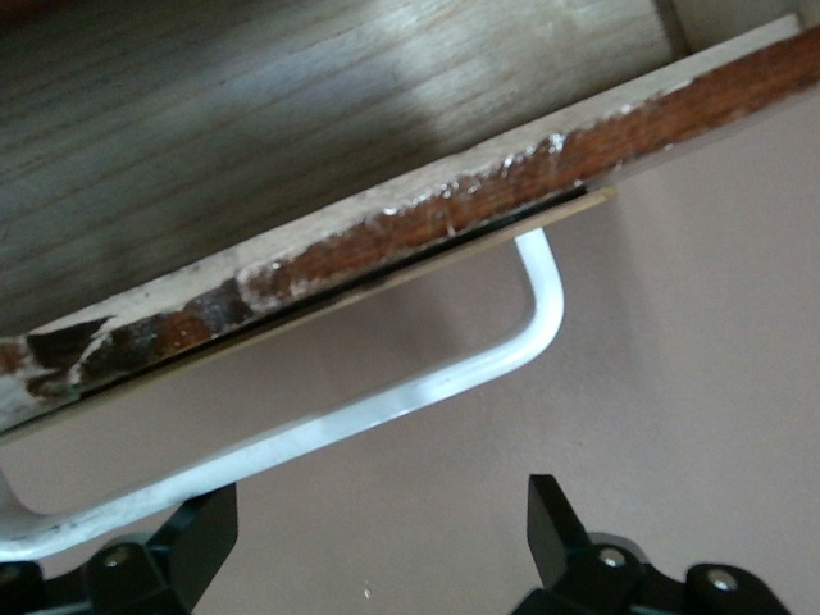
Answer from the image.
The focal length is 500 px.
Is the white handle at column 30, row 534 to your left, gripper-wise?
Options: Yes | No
Yes
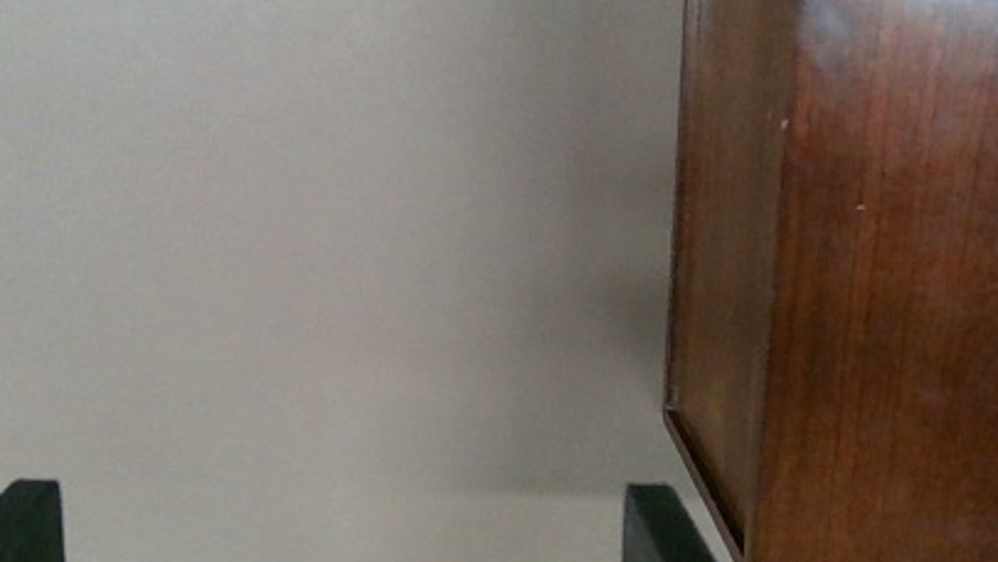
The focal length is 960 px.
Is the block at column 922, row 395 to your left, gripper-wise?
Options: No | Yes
No
